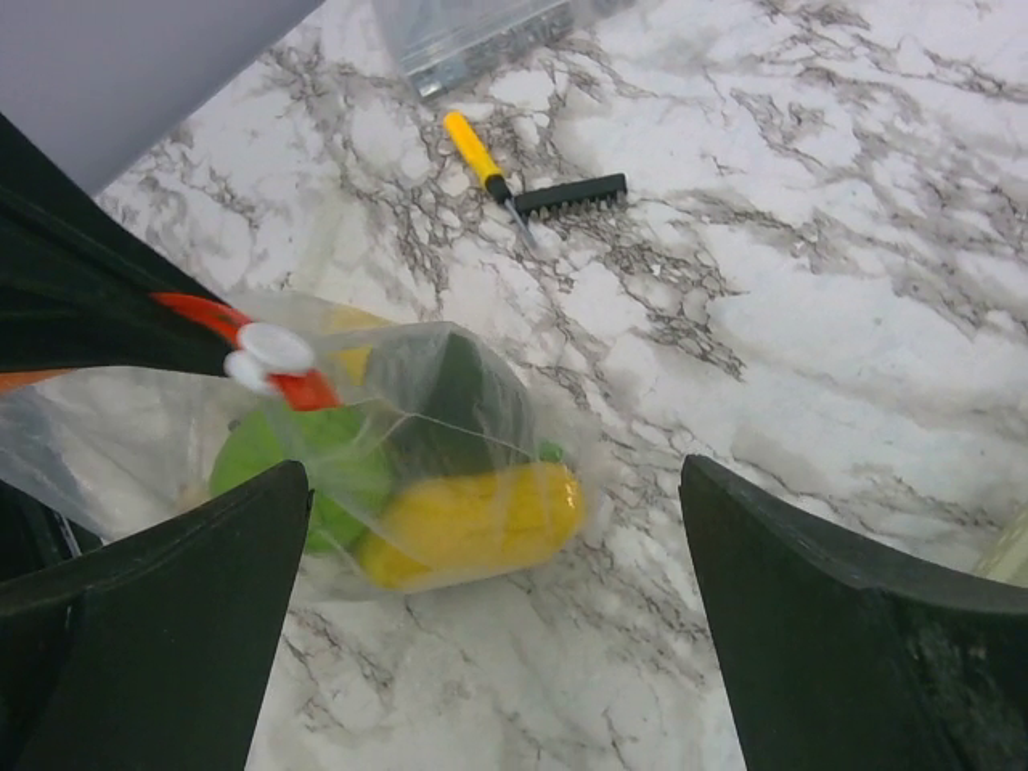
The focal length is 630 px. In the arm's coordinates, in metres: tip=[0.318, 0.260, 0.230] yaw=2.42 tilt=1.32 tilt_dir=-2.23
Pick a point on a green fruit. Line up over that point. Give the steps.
Green fruit: pixel (326, 458)
Going straight down, the gripper lands at: (606, 591)
Error right in the image ≈ -0.091 m
Error up in the image ≈ 0.036 m
Image right, in the arm's axes = (cos(yaw), sin(yaw)) = (cos(2.42), sin(2.42)) = (-0.751, 0.661)
Image up, in the arm's axes = (-sin(yaw), cos(yaw)) = (-0.661, -0.751)
Move = error right · image right + error up · image up = -0.091 · (-0.751, 0.661) + 0.036 · (-0.661, -0.751) = (0.045, -0.087) m
Target = tip + move = (0.318, 0.260) + (0.045, -0.087) = (0.363, 0.173) m
Length of the move = √(0.045² + (-0.087)²) = 0.098 m
Lined up to begin with (within 0.02 m)? 0.098 ≥ 0.02, so no
